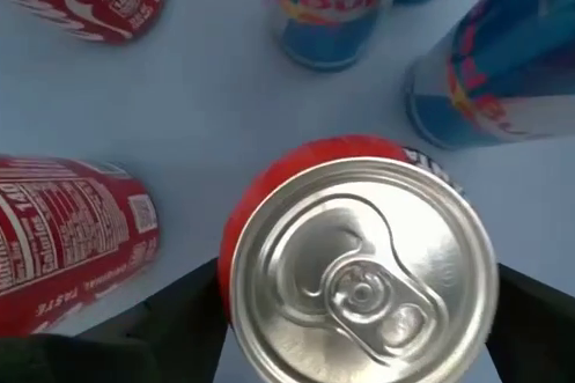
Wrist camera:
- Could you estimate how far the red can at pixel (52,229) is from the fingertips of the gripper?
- Estimated at 4 in.
